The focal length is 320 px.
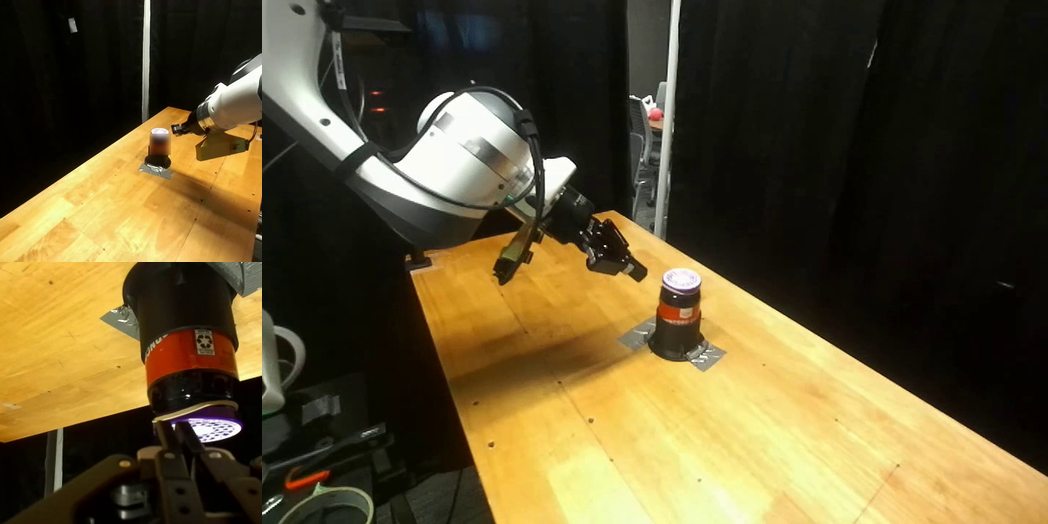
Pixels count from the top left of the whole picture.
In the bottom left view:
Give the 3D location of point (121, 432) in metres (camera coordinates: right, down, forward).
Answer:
(-0.027, 0.103, 0.836)

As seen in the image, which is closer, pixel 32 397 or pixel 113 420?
pixel 32 397

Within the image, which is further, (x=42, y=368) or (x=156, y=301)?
(x=42, y=368)

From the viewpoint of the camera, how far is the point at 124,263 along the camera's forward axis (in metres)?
0.267

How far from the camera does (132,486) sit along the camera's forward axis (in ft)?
0.389

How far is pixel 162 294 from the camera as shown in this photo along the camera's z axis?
25.8 cm

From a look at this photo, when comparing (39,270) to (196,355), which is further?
(39,270)

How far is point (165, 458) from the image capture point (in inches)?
4.96

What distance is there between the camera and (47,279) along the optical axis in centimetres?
27.9

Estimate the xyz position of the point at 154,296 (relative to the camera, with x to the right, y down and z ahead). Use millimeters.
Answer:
(19, -79, 263)

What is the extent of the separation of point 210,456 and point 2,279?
240mm

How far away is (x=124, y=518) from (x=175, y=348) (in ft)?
0.488

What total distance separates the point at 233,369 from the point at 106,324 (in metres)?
0.159

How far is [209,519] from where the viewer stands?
0.309ft

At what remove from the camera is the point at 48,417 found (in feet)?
2.024

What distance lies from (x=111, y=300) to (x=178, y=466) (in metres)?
0.226

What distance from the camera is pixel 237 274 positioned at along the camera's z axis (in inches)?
11.18
